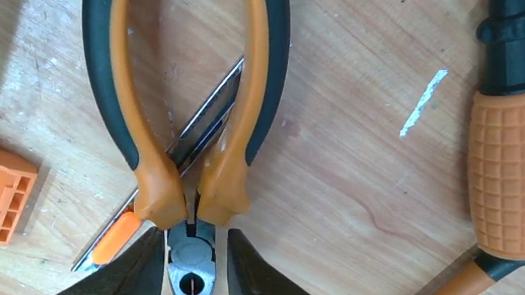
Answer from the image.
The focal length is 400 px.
Would you say the claw sits to the left of the orange-handled screwdriver at (x=504, y=126)? Reply YES or NO. YES.
To get to the orange-handled screwdriver at (x=504, y=126) in this view, which way must the pliers at (x=220, y=199) slide, left or right? Right.
To be placed on the pliers at (x=220, y=199), does the orange-handled screwdriver at (x=504, y=126) have to go down or up in the frame? Down.
